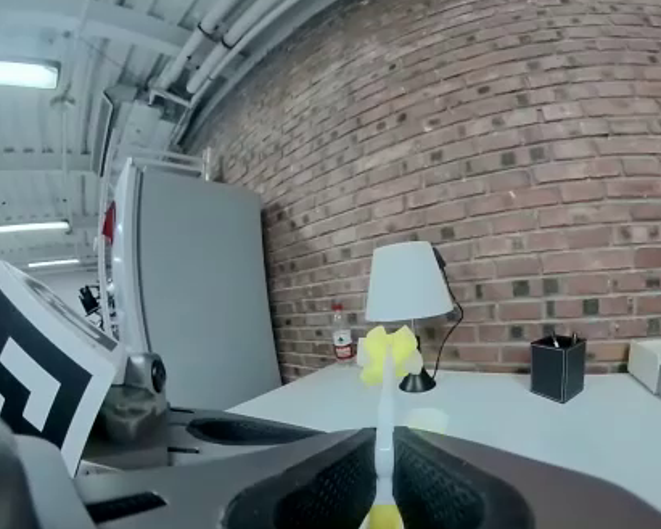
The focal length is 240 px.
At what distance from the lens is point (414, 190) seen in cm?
70.8

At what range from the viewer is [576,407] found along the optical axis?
25.4 centimetres

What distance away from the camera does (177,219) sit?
83.2 cm

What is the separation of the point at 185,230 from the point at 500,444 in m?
1.05

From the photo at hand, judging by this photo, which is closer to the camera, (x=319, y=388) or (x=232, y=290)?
(x=319, y=388)

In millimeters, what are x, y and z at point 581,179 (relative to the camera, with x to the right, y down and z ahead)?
(593, -246, 403)

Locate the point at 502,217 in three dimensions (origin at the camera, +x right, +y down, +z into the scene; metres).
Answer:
(0.435, -0.138, 0.536)

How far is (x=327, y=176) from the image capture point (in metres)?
0.94

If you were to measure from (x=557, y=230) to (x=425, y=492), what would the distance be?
668mm

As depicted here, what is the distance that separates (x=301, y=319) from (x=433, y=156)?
2.552 ft

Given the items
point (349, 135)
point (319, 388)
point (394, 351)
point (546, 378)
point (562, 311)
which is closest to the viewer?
point (394, 351)

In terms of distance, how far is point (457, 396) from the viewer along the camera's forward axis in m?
0.44

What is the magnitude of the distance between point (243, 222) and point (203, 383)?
2.095 feet

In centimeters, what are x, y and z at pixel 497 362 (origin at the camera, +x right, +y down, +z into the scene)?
(44.2, 25.6, 51.6)

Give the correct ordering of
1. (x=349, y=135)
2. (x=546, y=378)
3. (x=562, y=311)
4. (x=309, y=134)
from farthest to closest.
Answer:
(x=309, y=134)
(x=349, y=135)
(x=562, y=311)
(x=546, y=378)

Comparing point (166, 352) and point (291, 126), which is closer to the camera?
point (166, 352)

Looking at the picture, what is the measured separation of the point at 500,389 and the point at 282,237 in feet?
3.27

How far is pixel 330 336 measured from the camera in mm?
913

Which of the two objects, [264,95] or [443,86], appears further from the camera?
[264,95]

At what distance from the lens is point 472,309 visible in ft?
1.89

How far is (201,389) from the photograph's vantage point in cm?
76.4

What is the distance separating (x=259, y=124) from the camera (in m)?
1.30

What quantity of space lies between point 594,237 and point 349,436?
69.5 centimetres
